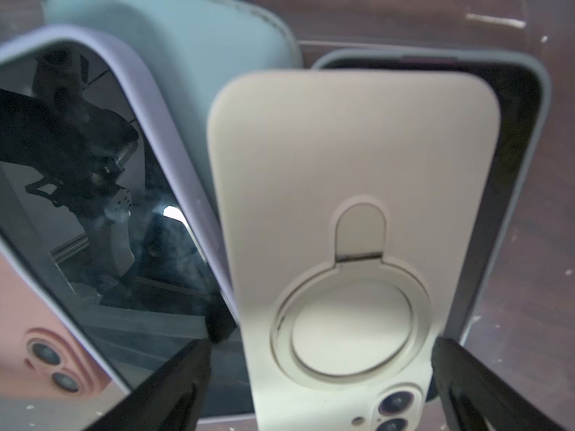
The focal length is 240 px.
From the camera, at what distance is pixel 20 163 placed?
8.1cm

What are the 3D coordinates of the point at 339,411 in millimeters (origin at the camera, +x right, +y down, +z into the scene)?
(24, 83, 108)

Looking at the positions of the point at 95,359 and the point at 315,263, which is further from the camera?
the point at 95,359

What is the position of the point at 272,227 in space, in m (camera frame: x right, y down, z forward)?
(-0.004, 0.003, 0.074)

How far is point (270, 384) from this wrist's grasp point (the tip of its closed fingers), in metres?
0.020

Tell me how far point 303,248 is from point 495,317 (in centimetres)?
10.8

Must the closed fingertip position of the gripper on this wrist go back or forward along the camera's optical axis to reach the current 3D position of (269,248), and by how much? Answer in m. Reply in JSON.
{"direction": "back", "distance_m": 0.019}

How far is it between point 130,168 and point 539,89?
136 millimetres

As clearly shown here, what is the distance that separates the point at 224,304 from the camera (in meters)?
0.096

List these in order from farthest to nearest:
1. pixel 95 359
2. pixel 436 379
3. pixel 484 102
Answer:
pixel 95 359 > pixel 436 379 > pixel 484 102

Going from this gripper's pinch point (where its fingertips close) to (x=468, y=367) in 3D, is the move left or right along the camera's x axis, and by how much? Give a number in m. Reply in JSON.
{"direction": "right", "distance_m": 0.046}

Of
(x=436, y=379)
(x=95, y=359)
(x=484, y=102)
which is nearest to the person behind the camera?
(x=484, y=102)

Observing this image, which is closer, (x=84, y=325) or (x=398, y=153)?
(x=398, y=153)

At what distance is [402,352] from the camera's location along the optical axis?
95 mm

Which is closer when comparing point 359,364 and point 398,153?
point 398,153

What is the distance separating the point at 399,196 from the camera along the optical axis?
7.2 cm

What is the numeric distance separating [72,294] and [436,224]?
0.451 feet

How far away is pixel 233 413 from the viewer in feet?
0.410

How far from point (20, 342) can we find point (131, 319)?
57 mm

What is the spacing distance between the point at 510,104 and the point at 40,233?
0.546 feet

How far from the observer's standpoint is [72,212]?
87 mm

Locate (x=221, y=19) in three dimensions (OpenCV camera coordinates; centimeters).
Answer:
(-1.9, -5.3, 7.1)

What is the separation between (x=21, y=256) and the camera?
9.6 cm

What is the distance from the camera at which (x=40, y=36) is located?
6.7cm

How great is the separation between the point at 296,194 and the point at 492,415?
74mm

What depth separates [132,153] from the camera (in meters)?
0.077

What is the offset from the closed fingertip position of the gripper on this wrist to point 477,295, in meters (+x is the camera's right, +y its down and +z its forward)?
(0.080, -0.017, 0.010)
